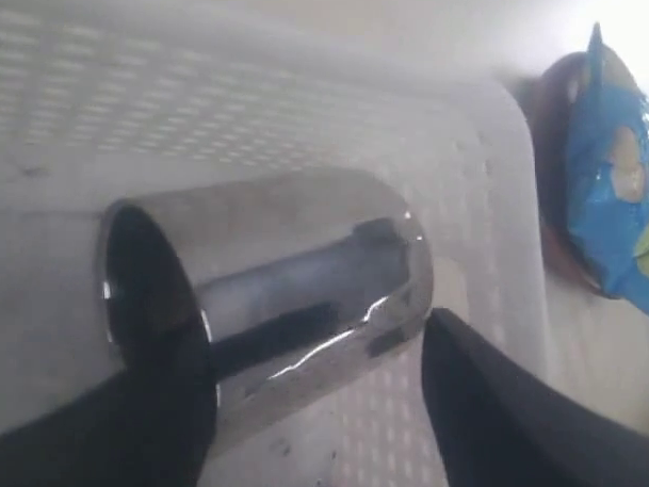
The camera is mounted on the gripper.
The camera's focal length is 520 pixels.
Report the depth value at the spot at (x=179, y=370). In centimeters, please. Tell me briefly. I'd estimate 8.9 centimeters.
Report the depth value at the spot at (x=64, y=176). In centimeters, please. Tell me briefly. I'd estimate 17.7 centimeters.
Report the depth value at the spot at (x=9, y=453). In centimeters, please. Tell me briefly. I'd estimate 6.3 centimeters.
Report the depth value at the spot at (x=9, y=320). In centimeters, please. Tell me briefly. I'd estimate 16.5 centimeters.
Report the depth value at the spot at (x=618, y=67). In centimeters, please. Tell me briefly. I'd estimate 28.6 centimeters.
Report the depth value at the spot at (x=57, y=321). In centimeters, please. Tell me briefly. I'd estimate 17.1 centimeters.
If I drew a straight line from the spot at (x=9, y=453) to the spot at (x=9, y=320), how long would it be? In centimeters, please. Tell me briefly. Straight line: 11.8 centimeters.
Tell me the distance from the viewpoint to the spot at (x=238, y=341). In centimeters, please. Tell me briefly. Estimated at 11.6 centimeters.
